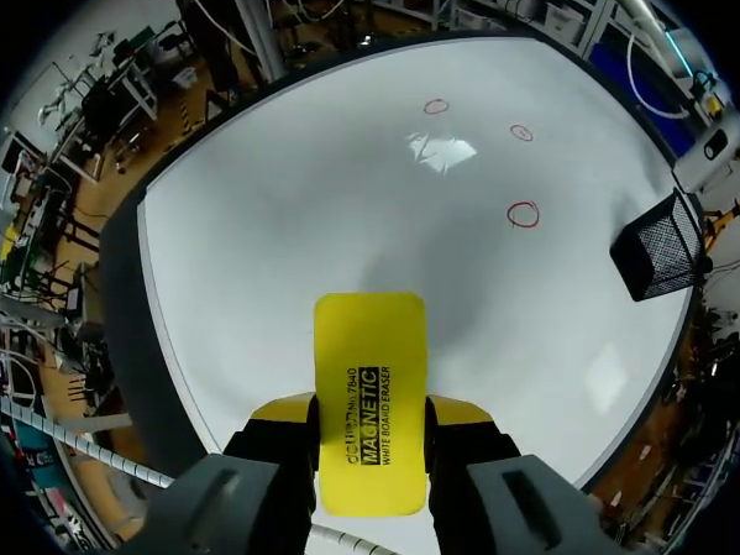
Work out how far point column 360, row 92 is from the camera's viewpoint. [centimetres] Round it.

26 centimetres

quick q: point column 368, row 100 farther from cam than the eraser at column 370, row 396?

yes

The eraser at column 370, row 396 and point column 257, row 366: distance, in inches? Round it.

5 inches

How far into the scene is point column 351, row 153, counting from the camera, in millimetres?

231 millimetres

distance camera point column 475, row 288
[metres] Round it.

0.19 metres

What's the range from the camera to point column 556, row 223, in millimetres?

199 millimetres

